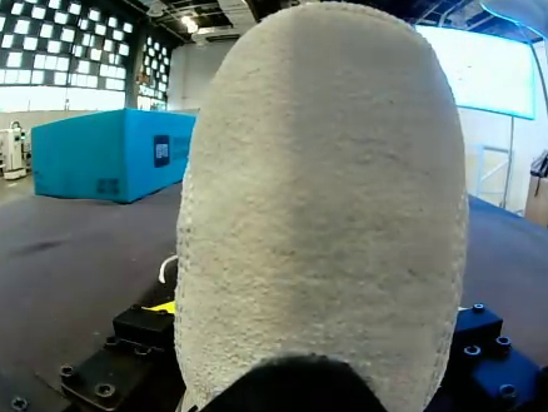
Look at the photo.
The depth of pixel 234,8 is 442.3cm.
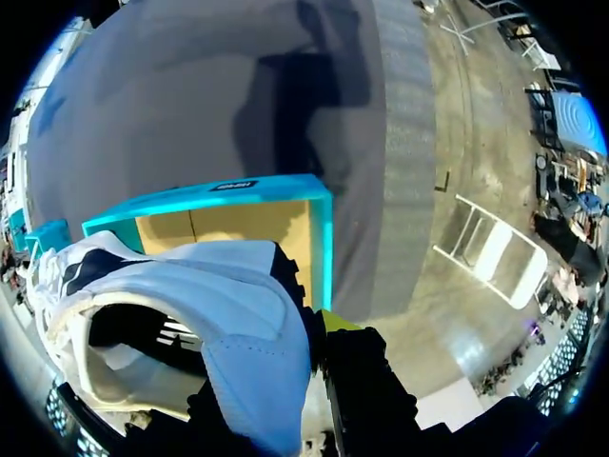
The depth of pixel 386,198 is 32.5cm.
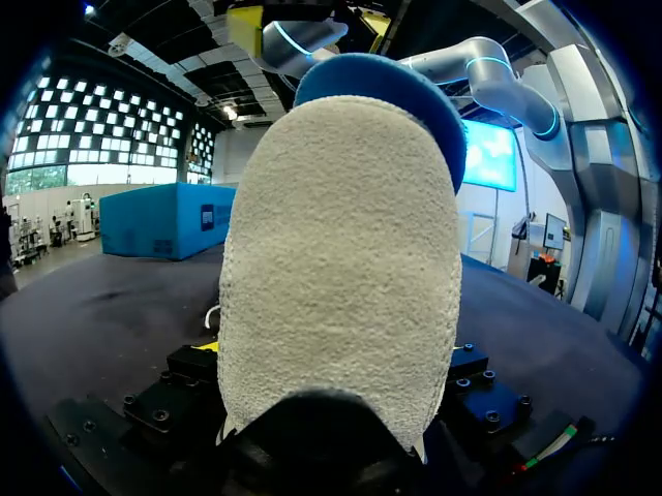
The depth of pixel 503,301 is 22.1cm.
